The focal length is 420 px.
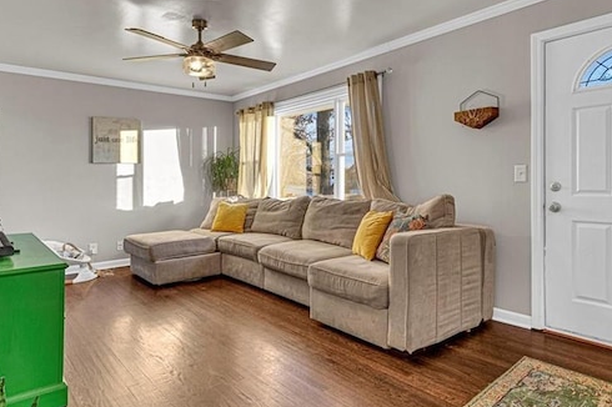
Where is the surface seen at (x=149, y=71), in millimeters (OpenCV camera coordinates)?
(-1821, -1520, 4895)

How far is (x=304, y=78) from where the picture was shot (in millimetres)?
5087

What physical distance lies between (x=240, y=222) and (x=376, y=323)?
2.66 meters

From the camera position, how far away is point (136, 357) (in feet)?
8.30

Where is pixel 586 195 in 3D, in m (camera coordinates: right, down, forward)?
(1.87, -0.05, 2.88)

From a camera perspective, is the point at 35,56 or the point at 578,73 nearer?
the point at 578,73

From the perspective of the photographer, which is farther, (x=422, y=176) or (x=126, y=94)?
(x=126, y=94)

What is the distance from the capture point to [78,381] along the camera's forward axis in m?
2.20

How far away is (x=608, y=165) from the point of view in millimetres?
2775

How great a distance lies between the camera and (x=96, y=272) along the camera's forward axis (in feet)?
15.8

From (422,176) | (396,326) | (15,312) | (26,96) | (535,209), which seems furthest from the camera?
(26,96)

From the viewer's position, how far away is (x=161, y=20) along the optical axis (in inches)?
132

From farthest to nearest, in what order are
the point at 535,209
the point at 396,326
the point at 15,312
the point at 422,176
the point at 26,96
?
the point at 26,96 → the point at 422,176 → the point at 535,209 → the point at 396,326 → the point at 15,312

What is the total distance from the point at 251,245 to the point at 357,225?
1078 mm

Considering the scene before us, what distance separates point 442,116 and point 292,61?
5.84 feet

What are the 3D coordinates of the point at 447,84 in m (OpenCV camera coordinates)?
(1.18, -0.99, 3.60)

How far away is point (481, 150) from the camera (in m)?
3.39

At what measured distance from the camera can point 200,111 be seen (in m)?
6.04

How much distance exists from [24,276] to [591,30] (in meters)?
3.58

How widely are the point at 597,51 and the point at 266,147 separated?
3.68 m

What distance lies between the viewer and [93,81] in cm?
509

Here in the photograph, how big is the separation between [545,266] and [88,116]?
16.5 ft

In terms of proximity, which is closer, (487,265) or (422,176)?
(487,265)
